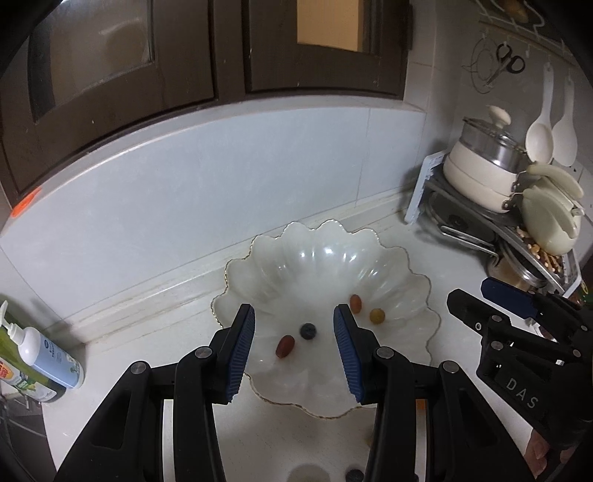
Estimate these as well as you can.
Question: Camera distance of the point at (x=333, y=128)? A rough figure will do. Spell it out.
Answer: Twenty-nine centimetres.

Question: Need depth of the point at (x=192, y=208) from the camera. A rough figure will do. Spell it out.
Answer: Twenty-six centimetres.

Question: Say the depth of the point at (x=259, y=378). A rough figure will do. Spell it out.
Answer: Twenty-one centimetres.

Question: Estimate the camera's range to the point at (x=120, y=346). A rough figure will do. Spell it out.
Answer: Twenty-seven centimetres.

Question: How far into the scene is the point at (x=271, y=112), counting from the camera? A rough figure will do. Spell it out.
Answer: Twenty-three centimetres.

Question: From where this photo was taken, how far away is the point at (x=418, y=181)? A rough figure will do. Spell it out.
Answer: Thirty-eight centimetres.

